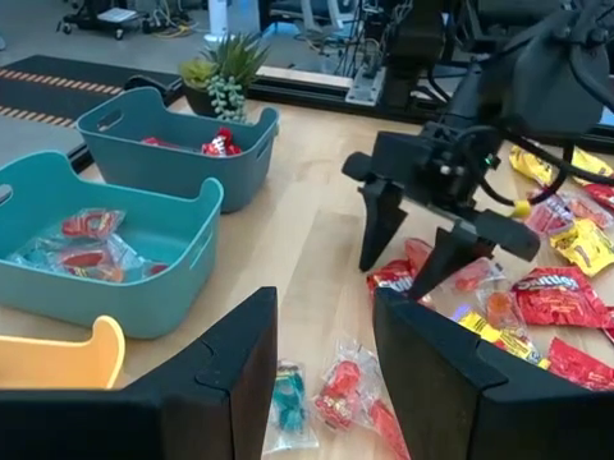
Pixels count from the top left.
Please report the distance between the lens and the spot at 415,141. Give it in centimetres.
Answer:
34.8 cm
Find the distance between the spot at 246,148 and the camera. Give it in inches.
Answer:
20.7 in
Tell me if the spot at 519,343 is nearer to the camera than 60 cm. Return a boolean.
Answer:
True
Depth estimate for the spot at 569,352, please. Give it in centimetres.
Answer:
32.7 cm
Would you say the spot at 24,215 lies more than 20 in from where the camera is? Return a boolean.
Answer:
False
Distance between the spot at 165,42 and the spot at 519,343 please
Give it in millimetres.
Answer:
4276 mm
